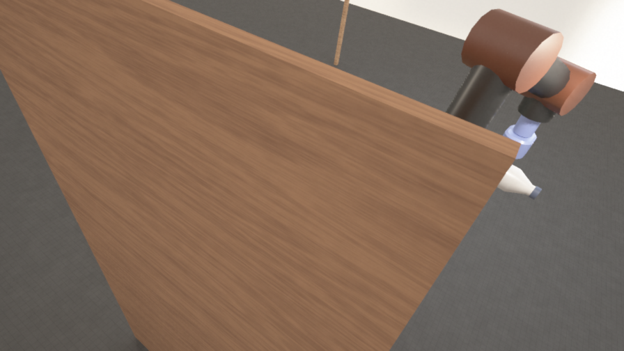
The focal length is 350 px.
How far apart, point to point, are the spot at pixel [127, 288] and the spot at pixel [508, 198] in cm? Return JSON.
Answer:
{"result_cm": 233.2}
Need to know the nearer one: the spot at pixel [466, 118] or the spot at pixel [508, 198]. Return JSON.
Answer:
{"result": "spot at pixel [466, 118]"}
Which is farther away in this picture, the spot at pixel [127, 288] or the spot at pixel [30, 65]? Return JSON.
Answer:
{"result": "spot at pixel [127, 288]"}
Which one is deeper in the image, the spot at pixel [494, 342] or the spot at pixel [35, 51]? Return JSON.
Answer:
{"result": "spot at pixel [494, 342]"}
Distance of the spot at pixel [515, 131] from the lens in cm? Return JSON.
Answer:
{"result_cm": 75.9}
